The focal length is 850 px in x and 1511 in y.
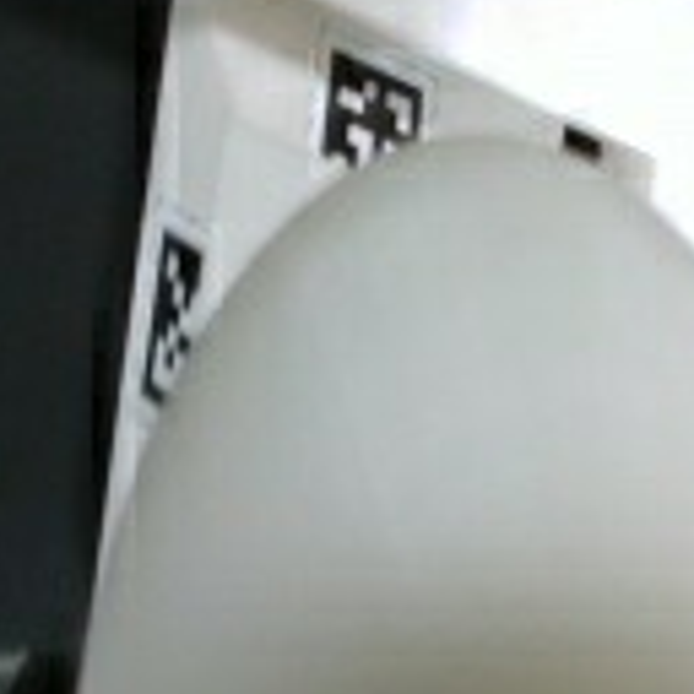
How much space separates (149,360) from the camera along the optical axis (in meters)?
0.177

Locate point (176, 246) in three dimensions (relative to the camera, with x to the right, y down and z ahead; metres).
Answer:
(-0.034, -0.011, 0.173)

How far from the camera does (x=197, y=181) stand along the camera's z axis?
17.1cm

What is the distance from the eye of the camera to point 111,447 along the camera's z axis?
19.3 centimetres

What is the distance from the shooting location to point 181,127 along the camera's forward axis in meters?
0.171

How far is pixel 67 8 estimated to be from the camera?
18.2 centimetres

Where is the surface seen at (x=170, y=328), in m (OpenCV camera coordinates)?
(-0.035, -0.002, 0.174)

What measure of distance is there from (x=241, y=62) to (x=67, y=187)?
0.144ft

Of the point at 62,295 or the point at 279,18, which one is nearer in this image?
the point at 279,18

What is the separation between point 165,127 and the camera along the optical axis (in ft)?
0.567

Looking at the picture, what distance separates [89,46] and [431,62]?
0.072 m

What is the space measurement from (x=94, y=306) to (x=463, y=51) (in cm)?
8.6

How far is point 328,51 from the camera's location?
169 mm

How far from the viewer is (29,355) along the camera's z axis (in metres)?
0.189

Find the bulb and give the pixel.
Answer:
[468,528]

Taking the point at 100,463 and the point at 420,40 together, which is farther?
the point at 100,463
